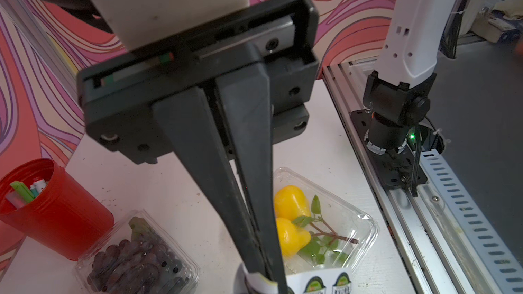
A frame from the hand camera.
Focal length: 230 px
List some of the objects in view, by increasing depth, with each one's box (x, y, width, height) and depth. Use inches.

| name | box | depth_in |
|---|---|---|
| green leaf sprig | [292, 195, 66, 70] | 13.4 |
| green marker | [10, 181, 25, 22] | 15.0 |

